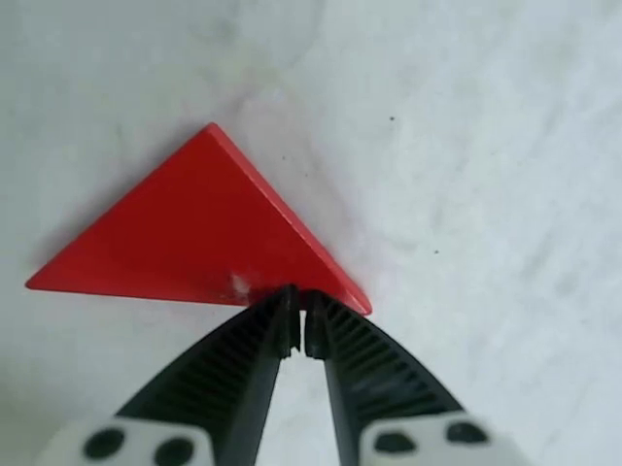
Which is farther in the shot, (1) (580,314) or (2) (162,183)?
(1) (580,314)

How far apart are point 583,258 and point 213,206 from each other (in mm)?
107

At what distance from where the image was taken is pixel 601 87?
11.5 centimetres

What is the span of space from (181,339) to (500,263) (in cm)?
9.7

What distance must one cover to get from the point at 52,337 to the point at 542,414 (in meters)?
0.16

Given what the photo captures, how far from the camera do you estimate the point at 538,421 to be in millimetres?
149

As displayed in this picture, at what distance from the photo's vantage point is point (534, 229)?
126 mm

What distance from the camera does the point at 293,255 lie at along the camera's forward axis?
119 millimetres

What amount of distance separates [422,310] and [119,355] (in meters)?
0.09

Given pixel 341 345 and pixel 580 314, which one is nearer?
pixel 341 345

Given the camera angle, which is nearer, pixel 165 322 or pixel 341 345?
pixel 341 345

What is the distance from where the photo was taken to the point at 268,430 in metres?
0.15

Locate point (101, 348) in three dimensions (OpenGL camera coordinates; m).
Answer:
(-0.061, -0.037, -0.134)

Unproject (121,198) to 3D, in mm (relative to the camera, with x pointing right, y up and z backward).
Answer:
(-49, 8, -119)

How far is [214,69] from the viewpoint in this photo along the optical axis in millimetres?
110

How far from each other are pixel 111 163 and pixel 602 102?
0.13 metres

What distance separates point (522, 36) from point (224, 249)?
0.303ft

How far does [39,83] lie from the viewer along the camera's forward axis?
0.360 feet

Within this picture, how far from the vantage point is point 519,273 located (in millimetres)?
131

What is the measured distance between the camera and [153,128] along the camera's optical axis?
114 mm

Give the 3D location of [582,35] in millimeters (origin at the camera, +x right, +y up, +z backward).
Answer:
(69, 48, -110)
